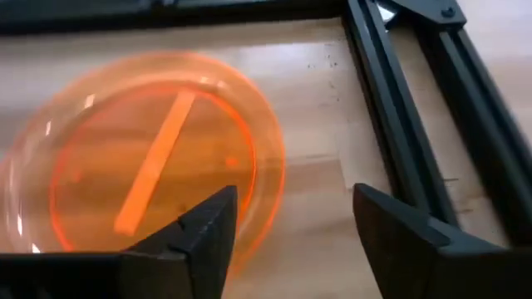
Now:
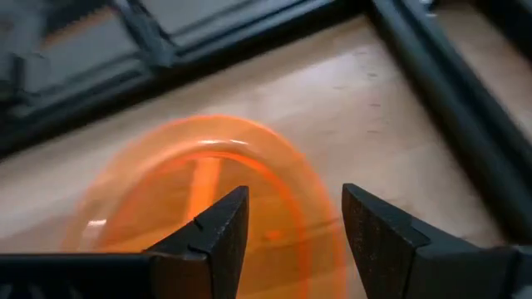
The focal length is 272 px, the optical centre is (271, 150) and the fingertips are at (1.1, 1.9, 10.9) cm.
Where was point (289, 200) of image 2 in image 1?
[249, 138]
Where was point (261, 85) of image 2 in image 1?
[248, 46]
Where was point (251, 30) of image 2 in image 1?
out of view
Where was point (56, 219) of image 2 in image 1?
[16, 113]
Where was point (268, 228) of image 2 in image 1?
[226, 155]
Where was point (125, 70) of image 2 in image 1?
out of view
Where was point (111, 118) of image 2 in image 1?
[99, 35]
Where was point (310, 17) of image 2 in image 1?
[297, 4]
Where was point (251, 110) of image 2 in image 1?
[235, 63]
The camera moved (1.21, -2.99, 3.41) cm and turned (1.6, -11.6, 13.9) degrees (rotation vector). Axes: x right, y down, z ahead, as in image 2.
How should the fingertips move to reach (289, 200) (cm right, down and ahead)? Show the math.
Match in image 1: (249, 138)
Lens distortion: small
With the camera's turn undone = (249, 138) rotated by (-1.6, 11.6, -13.9) degrees = (302, 144)
Parallax in y = 144 − 200 = -56 px
Pixels from centre = 144 − 150 = -6 px
Depth = (focal length × move down − pixels from centre × move ahead) / parallax = (272 × (-2.99) − (-6) × 3.41) / (-56) = (-813.28 − (-20.46)) / (-56) = -792.82 / (-56) = 14.2 cm
Right of the camera = (x − centre x) × depth / focal length = (289 − 271) × 14.2 / 272 = 0.9 cm
Down from the camera = (y − centre y) × depth / focal length = (200 − 150) × 14.2 / 272 = 2.6 cm
From the fingertips = (right, down, depth) − fingertips = (0.9, 2.6, 14.2) − (1.1, 1.9, 10.9) = (-0.2, 0.7, 3.3) cm
Is that point where the fingertips would close? no
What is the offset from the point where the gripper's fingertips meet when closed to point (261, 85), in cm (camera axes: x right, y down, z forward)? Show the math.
Match in image 1: (248, 46)
Lens distortion: small
With the camera's turn undone = (248, 46) rotated by (-1.6, 11.6, -13.9) degrees = (280, 57)
Parallax in y = 57 − 85 = -28 px
Pixels from centre = 57 − 150 = -93 px
Depth = (focal length × move down − pixels from centre × move ahead) / parallax = (272 × (-2.99) − (-93) × 3.41) / (-28) = (-813.28 − (-317.13)) / (-28) = -496.15 / (-28) = 17.7 cm
Right of the camera = (x − centre x) × depth / focal length = (261 − 271) × 17.7 / 272 = -0.7 cm
Down from the camera = (y − centre y) × depth / focal length = (85 − 150) × 17.7 / 272 = -4.2 cm
From the fingertips = (right, down, depth) − fingertips = (-0.7, -4.2, 17.7) − (1.1, 1.9, 10.9) = (-1.8, -6.1, 6.8) cm
Is that point where the fingertips would close? no
